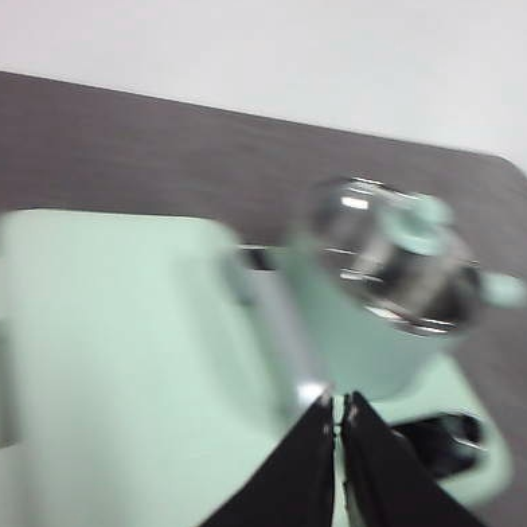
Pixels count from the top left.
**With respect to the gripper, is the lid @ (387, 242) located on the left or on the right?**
right

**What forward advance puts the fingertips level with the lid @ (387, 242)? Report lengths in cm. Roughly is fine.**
31 centimeters

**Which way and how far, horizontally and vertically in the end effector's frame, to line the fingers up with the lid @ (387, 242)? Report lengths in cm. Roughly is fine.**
3 centimeters to the right, 7 centimeters down

